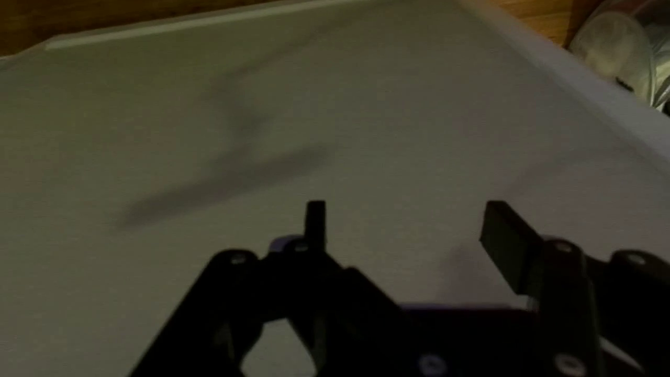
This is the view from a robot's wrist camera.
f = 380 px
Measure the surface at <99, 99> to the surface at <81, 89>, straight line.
10.9 cm
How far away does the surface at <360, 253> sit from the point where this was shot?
33.1 cm
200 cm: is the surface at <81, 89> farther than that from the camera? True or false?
false
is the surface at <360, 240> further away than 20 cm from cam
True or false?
true
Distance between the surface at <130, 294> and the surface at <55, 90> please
73.1 cm
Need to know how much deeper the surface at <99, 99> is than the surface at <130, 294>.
42.1 cm
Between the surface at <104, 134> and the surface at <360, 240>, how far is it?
49.7 cm
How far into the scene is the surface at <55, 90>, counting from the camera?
83.8 cm
